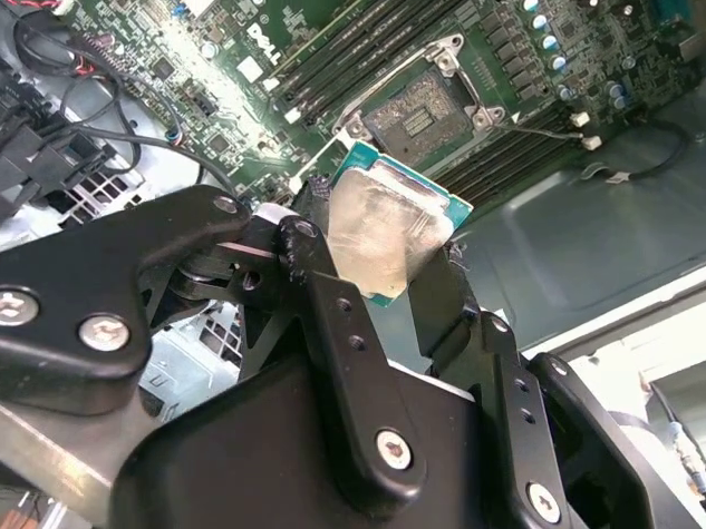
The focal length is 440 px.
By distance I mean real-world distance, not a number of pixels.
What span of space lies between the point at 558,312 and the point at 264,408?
0.686ft

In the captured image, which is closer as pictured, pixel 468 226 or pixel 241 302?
pixel 241 302

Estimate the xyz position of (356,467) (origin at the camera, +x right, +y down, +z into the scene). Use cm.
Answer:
(0.0, 2.7, 5.8)

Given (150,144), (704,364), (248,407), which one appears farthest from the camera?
(704,364)

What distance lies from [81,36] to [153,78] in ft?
0.153

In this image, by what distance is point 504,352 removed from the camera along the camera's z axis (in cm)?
10.8

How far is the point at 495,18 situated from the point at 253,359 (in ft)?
0.856

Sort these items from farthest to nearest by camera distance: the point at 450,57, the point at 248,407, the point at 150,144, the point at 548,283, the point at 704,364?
the point at 704,364 > the point at 150,144 > the point at 450,57 > the point at 548,283 > the point at 248,407

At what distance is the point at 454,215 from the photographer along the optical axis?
0.146 meters

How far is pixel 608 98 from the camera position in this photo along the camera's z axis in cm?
29.2

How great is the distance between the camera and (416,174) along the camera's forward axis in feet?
0.457

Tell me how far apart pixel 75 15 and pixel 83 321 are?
30.0 centimetres

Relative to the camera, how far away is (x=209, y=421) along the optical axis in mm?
60

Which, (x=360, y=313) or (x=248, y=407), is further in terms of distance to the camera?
(x=360, y=313)

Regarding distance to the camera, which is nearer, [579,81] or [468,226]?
[579,81]

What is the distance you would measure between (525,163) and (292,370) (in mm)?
291

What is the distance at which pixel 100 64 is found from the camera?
0.909 feet

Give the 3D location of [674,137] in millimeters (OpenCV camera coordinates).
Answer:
(197, -78, 269)

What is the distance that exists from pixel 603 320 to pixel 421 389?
15.9 centimetres

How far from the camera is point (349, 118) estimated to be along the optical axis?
0.299m

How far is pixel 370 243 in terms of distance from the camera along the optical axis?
14.9cm

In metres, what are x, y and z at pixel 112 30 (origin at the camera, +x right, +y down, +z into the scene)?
(-0.153, -0.149, 0.275)

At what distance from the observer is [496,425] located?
81 millimetres
